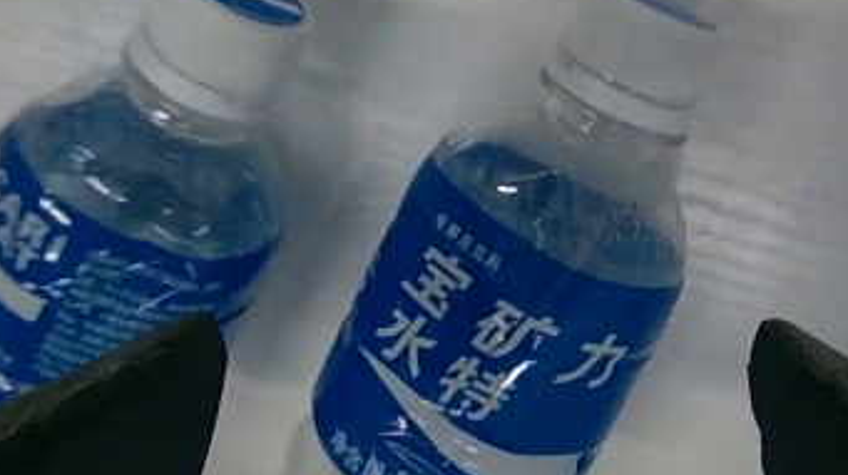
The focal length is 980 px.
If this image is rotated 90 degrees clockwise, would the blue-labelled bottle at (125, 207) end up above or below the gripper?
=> Above
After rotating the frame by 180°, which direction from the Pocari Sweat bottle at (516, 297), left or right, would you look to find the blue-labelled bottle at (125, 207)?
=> Right
